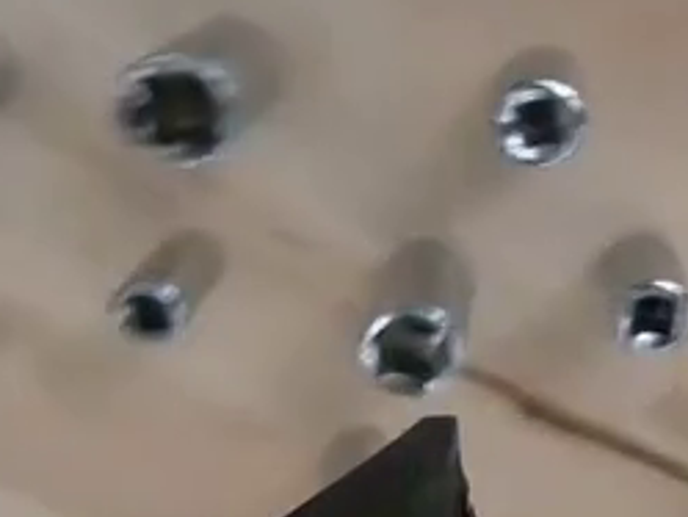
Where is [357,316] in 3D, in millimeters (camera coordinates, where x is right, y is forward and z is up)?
(3, 172, -11)

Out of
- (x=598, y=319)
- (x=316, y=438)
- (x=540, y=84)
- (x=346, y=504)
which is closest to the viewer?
(x=346, y=504)

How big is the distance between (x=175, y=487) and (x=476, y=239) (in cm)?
8.6

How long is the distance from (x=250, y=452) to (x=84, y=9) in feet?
0.29

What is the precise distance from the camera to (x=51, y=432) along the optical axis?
0.649 feet

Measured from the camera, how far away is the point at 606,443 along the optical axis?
0.17 meters

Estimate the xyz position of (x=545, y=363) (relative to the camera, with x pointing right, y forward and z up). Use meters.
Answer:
(0.039, 0.168, -0.020)

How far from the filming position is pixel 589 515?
0.18m

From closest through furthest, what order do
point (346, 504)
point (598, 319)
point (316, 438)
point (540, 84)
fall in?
point (346, 504), point (540, 84), point (598, 319), point (316, 438)

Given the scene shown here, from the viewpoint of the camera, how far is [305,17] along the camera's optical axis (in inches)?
5.95

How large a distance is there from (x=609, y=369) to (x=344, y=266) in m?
0.05

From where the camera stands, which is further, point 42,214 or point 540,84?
point 42,214

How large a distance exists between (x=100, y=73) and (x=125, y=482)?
0.09 m

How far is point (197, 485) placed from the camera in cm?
19.7

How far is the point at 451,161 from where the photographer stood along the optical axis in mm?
156

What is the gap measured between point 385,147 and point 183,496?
90mm

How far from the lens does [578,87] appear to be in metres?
0.15

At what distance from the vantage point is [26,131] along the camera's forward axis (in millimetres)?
170

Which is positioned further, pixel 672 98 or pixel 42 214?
pixel 42 214

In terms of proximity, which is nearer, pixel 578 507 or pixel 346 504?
pixel 346 504

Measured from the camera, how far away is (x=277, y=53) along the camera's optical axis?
155mm

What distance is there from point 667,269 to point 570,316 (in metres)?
0.02

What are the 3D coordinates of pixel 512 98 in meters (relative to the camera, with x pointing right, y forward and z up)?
(0.026, 0.136, 0.025)
